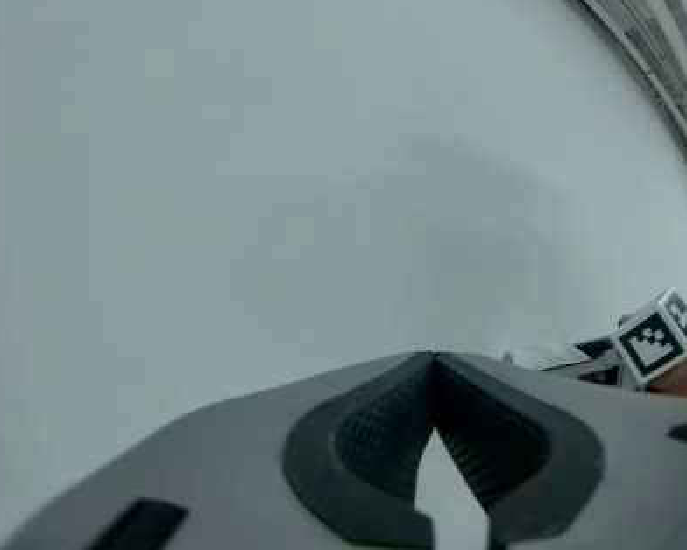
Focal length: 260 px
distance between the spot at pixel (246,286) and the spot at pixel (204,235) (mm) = 69
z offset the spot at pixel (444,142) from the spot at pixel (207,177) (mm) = 61
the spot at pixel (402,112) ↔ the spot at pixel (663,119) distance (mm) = 2177
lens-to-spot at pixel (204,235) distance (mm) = 281
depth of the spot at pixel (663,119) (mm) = 715
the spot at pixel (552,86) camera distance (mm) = 414
